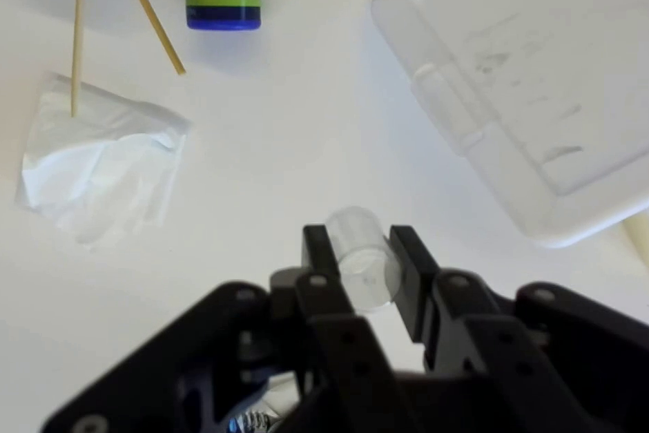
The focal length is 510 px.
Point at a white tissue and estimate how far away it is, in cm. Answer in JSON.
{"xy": [103, 152], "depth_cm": 38.8}
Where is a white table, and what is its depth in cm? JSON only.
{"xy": [248, 173], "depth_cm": 40.5}
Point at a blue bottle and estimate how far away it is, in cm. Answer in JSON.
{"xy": [224, 2], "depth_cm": 31.6}
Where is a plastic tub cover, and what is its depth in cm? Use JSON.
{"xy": [579, 91], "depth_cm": 30.1}
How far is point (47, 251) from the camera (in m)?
0.444
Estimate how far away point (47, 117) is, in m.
0.382
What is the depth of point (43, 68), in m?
0.386
